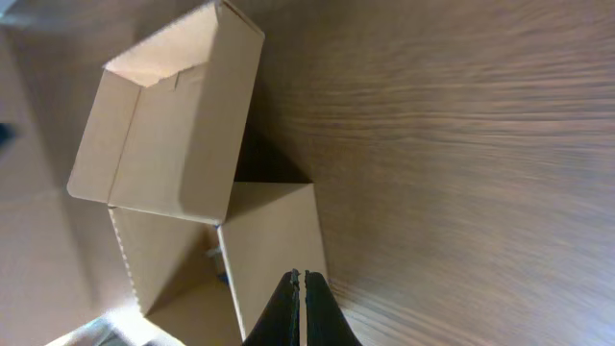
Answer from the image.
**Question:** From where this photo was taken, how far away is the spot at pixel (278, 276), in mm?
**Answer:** The spot at pixel (278, 276) sits about 245 mm away.

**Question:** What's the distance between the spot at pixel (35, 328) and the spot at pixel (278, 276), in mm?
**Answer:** roughly 954 mm

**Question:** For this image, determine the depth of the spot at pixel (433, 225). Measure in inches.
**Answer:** Somewhere near 8.4 in.

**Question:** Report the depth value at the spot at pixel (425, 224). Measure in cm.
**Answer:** Close to 21.8 cm.

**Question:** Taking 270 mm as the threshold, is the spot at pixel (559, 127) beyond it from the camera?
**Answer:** nope

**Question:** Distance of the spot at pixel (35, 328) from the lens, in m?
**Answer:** It's roughly 0.815 m from the lens.

